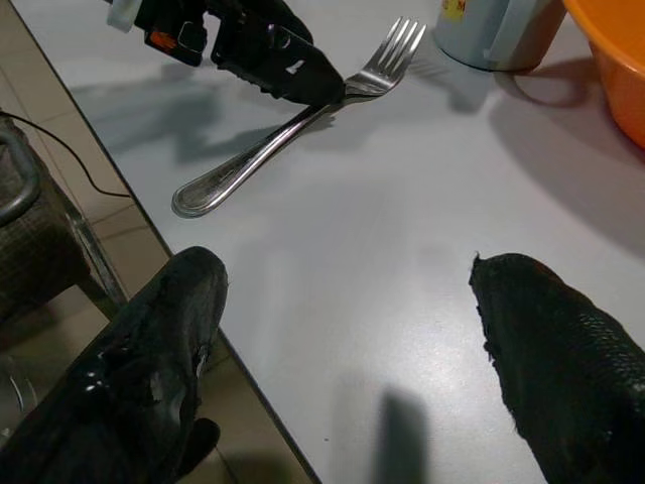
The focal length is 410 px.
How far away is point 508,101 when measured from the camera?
23.9cm

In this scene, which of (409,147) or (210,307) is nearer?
(210,307)

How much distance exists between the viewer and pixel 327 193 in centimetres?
19.7

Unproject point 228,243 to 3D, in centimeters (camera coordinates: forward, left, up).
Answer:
(18.1, 4.2, -0.1)

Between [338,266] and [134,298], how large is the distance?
0.109 meters

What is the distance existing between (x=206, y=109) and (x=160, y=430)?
0.203 meters

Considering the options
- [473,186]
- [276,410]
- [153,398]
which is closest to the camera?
[153,398]

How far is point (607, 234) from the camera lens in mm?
185

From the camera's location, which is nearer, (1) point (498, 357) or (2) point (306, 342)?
(1) point (498, 357)

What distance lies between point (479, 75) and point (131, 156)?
8.24 inches

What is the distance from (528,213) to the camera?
0.629ft

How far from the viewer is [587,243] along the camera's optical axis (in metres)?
0.182

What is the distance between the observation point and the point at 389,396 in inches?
5.64

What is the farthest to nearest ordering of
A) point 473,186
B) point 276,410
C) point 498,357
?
point 473,186 > point 276,410 > point 498,357

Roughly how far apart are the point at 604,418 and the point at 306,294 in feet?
0.393

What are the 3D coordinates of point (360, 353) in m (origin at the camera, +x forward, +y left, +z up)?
(0.153, -0.014, -0.042)

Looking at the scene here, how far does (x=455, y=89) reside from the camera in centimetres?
24.5

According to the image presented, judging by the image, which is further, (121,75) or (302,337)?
(121,75)

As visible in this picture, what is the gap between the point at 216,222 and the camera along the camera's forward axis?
18.8 cm

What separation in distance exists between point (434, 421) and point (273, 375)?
5.8 cm

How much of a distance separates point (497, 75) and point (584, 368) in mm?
238

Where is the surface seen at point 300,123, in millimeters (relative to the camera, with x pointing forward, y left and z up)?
(222, 12, 64)

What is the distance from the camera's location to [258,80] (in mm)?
194
